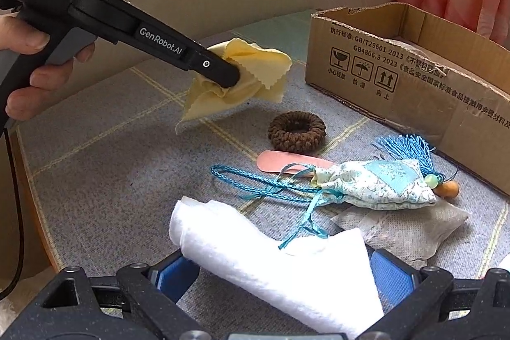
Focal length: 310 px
Would panning the wrist camera slightly left bring the blue tassel nearer the image centre?
no

If this photo were mirrored left-to-right, would the brown hair scrunchie then appear to the left of the blue tassel?
no

Assuming they are the same real size, which would fill more of this camera's frame, the grey pouch or the blue tassel?
the grey pouch

Trimming a strip off just one side edge, which side, left or right, would you crop to cut out the brown hair scrunchie but keep the grey pouch?
left

